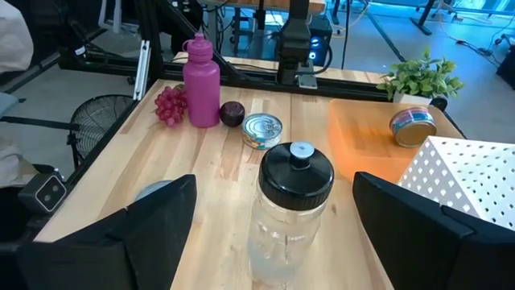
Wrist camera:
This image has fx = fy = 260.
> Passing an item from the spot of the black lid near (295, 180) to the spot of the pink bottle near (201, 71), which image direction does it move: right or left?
left
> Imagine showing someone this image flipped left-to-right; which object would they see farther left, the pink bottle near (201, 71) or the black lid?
the black lid
